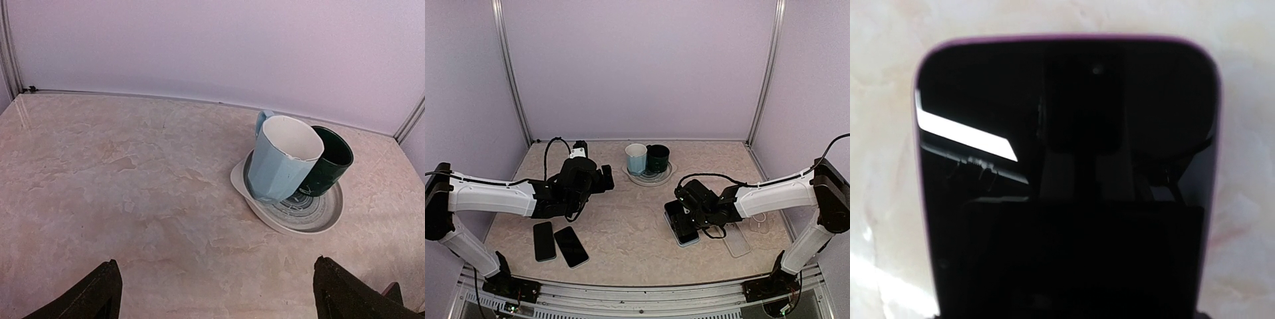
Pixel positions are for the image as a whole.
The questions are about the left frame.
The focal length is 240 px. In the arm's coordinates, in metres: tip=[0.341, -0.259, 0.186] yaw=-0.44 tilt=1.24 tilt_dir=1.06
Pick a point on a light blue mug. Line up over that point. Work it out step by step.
Light blue mug: at (283, 159)
Going straight down, the gripper lands at: (182, 316)
Gap right in the picture: about 0.093 m
Gap up in the picture: about 0.149 m
Picture right, in the arm's axes = (cos(yaw), sin(yaw)) = (cos(-0.44), sin(-0.44)) = (0.905, -0.426)
Picture up, in the arm's axes = (-sin(yaw), cos(yaw)) = (0.426, 0.905)
Move = gap right * picture right + gap up * picture up = 0.093 * (0.905, -0.426) + 0.149 * (0.426, 0.905) = (0.148, 0.095) m
Target = tip + move = (0.341, -0.259) + (0.148, 0.095) = (0.489, -0.164) m
Length of the move = sqrt(0.148^2 + 0.095^2) = 0.176 m
Lined up already (within 0.02 m)? 0.176 >= 0.02, so no
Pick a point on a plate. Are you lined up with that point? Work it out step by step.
Plate: at (292, 222)
Going straight down, the gripper lands at: (182, 316)
Gap right in the picture: about 0.153 m
Gap up in the picture: about 0.131 m
Picture right, in the arm's axes = (cos(yaw), sin(yaw)) = (cos(-0.44), sin(-0.44)) = (0.905, -0.426)
Picture up, in the arm's axes = (-sin(yaw), cos(yaw)) = (0.426, 0.905)
Move = gap right * picture right + gap up * picture up = 0.153 * (0.905, -0.426) + 0.131 * (0.426, 0.905) = (0.194, 0.053) m
Target = tip + move = (0.341, -0.259) + (0.194, 0.053) = (0.535, -0.206) m
Length of the move = sqrt(0.194^2 + 0.053^2) = 0.201 m
Lined up (within 0.02 m)? 0.201 >= 0.02, so no
